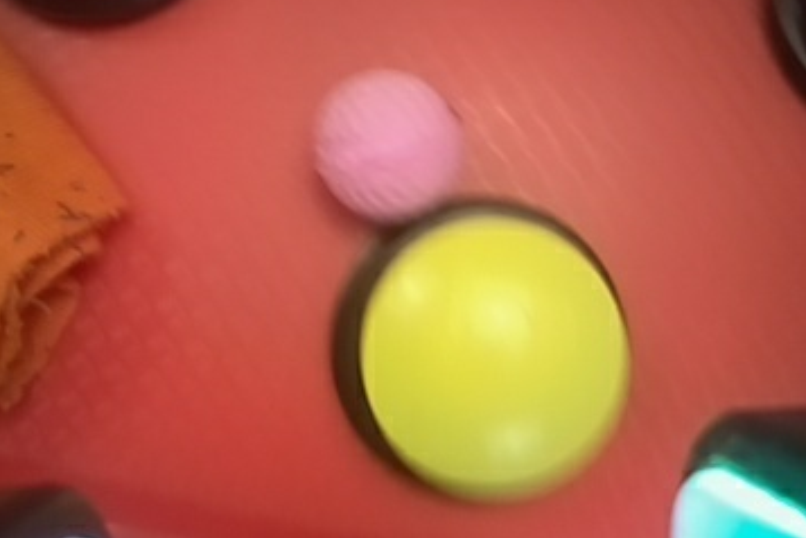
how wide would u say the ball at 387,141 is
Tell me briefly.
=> 4.3 cm or so.
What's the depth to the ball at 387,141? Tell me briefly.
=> Its depth is about 21.4 cm.
